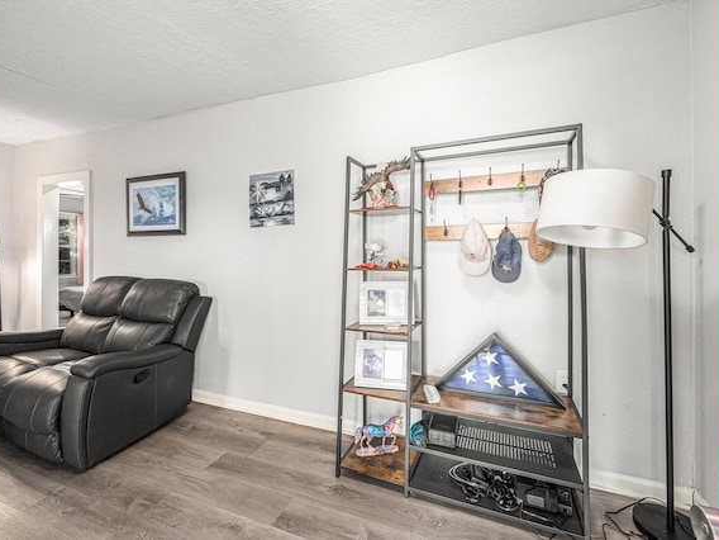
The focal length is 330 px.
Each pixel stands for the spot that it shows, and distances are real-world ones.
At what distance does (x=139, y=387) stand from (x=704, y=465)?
2993mm

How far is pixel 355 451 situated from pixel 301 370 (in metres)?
0.70

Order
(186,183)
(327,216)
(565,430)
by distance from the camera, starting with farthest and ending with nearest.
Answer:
(186,183), (327,216), (565,430)

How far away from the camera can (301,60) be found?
211cm

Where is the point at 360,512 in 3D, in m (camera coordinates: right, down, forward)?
(0.01, 1.14, 1.56)

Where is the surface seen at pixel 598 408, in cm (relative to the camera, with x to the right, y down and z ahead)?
(125, 73, 170)

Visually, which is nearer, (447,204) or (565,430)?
(565,430)

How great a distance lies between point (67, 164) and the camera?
357 cm

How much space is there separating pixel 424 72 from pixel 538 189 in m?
1.03

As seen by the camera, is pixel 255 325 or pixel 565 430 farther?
pixel 255 325

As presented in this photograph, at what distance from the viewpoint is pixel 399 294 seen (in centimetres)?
191

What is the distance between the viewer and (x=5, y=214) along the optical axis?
388 centimetres

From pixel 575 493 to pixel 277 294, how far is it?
2.11 metres

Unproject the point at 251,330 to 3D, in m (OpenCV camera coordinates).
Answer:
(-0.84, 0.47, 2.63)

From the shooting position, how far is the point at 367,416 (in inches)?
86.9

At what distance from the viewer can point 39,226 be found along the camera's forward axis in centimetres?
376

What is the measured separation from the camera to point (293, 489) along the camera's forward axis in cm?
173

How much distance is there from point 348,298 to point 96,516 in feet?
5.38

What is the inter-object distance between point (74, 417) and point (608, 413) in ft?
9.14

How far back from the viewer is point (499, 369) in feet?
5.71

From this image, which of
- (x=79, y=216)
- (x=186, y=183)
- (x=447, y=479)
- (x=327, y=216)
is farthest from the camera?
(x=79, y=216)

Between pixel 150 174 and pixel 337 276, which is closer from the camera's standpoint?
pixel 337 276

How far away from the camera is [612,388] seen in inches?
65.8
